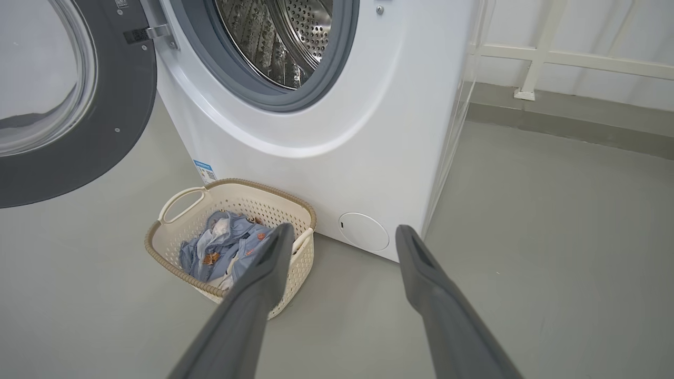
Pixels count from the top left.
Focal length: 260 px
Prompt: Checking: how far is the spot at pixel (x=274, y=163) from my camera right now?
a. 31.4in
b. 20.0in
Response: b

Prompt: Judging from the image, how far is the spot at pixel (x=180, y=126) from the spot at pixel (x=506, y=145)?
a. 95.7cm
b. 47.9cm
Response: a

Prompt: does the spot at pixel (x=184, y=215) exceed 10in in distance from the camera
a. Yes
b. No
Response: a

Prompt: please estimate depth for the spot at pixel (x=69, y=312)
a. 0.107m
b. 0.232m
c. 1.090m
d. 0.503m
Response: d

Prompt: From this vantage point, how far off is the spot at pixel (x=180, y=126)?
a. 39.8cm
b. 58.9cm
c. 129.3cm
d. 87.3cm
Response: b

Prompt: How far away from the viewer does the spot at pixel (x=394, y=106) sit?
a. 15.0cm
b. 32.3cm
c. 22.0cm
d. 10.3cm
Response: b

